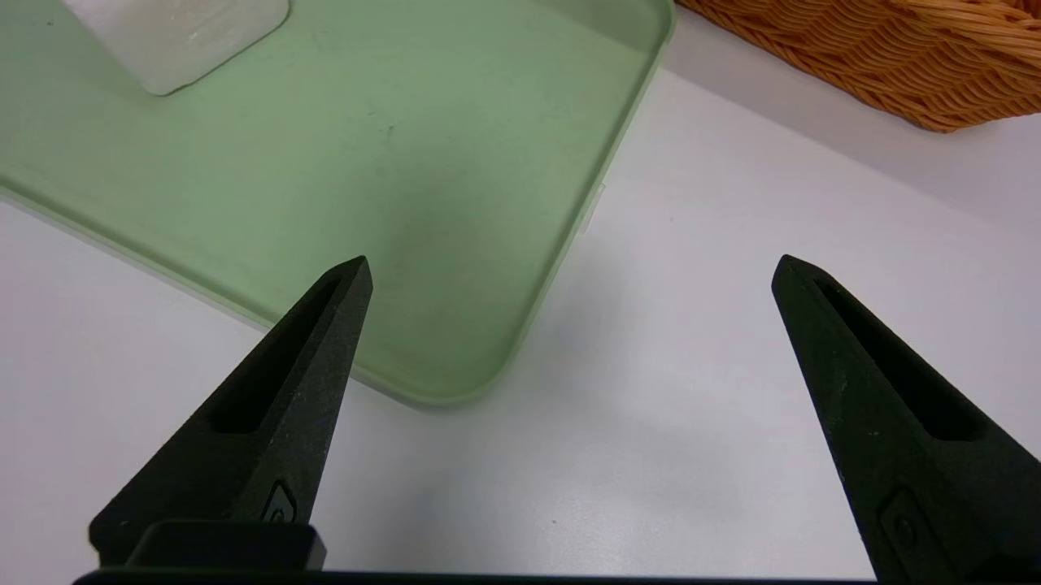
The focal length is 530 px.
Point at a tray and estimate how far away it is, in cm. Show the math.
Location: (399, 136)
Edge pixels: (22, 202), (590, 202)
Size in pixels = 590 - 22 = 568 px
Real size ≈ 26.4 cm
Depth = focal length * real size / size in pixels = 530 * 26.4 / 568 = 24.6 cm
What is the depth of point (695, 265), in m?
0.26
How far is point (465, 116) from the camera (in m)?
0.27
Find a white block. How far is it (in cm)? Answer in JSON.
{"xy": [172, 37], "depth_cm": 23.8}
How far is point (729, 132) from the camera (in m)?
0.29
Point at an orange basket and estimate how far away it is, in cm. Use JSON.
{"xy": [934, 58], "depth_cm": 24.7}
